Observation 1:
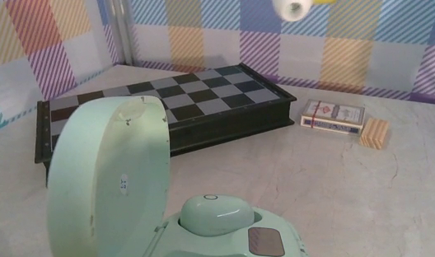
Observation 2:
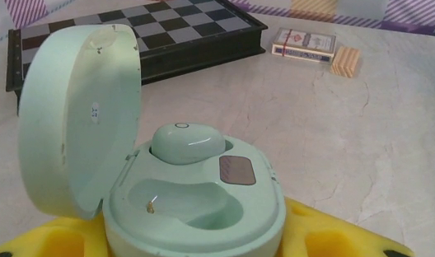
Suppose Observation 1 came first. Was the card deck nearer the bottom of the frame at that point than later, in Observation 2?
yes

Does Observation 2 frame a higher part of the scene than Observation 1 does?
no

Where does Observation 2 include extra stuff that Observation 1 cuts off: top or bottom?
bottom

